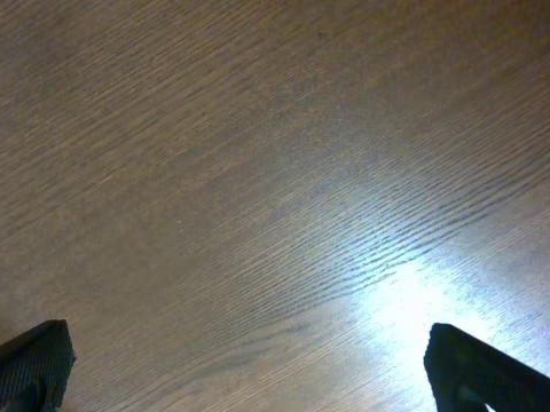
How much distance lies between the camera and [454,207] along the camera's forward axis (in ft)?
0.941

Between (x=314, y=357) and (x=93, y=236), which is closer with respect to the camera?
(x=93, y=236)

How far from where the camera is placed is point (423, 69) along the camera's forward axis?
10.08 inches

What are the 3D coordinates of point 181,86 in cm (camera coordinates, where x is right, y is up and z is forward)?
(-5.8, 7.4, 22.5)

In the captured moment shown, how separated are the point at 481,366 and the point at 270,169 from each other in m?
0.187

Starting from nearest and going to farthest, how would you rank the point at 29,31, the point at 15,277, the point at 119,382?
the point at 29,31 → the point at 15,277 → the point at 119,382

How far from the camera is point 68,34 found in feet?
0.673

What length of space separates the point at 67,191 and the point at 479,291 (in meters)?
0.317

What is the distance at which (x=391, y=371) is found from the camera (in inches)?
12.26

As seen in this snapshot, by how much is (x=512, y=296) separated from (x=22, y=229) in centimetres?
37.3

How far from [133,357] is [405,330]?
0.210m

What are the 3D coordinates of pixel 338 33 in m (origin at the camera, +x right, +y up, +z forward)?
(0.040, 0.110, 0.239)

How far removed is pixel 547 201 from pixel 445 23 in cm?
16.1

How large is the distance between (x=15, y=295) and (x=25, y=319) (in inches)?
0.73

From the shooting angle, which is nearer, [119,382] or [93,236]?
[93,236]

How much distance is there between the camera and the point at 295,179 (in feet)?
0.837

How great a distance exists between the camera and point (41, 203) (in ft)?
0.733

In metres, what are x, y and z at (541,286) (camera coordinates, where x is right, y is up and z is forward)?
(0.218, -0.066, 0.322)

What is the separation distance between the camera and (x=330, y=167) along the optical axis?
0.259 meters

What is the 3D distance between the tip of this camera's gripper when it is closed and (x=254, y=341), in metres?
0.196

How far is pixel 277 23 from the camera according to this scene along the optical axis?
0.229 meters

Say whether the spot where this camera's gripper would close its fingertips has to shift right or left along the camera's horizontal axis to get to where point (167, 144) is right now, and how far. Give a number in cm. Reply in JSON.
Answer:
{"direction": "left", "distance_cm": 6.0}

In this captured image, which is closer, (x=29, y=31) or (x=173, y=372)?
(x=29, y=31)

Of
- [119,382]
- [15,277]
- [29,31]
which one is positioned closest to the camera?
[29,31]

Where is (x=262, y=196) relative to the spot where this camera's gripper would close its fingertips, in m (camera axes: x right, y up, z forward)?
(-0.001, 0.041, 0.158)

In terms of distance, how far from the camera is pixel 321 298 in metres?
0.282

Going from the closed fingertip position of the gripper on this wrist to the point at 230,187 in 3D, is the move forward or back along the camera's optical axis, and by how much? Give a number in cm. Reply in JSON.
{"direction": "forward", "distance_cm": 15.2}
